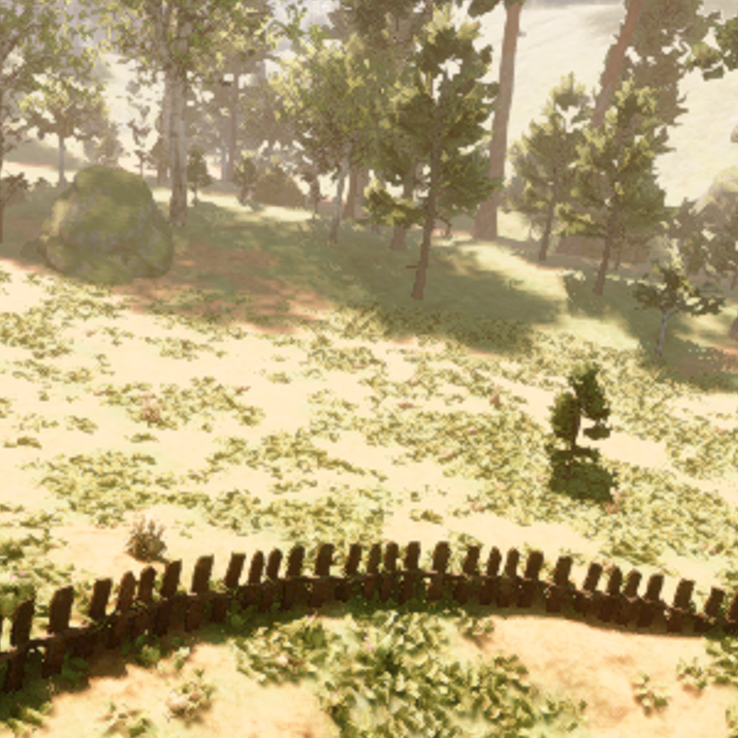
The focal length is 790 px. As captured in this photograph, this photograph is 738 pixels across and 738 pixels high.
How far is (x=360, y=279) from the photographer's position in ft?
140

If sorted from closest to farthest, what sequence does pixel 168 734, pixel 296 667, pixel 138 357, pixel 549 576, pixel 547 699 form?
pixel 168 734 < pixel 296 667 < pixel 547 699 < pixel 549 576 < pixel 138 357

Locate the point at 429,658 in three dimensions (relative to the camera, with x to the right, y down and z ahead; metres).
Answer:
(1.15, 5.32, 14.54)

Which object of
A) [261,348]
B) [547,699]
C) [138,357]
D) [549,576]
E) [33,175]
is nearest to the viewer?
[547,699]

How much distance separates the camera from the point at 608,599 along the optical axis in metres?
15.7

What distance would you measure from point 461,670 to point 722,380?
26718 millimetres

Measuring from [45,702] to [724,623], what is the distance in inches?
490

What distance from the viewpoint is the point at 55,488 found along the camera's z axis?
17798mm

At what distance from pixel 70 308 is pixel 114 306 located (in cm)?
222

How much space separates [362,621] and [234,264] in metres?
30.2

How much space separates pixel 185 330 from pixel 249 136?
46311 mm

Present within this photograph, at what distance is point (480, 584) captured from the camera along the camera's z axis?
54.2ft

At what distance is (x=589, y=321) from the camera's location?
40.6m

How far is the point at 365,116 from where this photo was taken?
133 feet

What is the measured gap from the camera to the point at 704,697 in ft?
47.7

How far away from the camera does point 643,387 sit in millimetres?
34258

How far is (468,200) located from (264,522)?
27324mm

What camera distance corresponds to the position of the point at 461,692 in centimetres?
1407

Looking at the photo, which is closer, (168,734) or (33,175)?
(168,734)

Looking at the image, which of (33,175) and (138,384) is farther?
(33,175)

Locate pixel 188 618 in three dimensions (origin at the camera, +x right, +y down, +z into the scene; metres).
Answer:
(-2.90, 4.05, 13.05)

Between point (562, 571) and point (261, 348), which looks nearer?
point (562, 571)

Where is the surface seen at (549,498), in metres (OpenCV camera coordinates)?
(5.00, 3.52, 21.32)
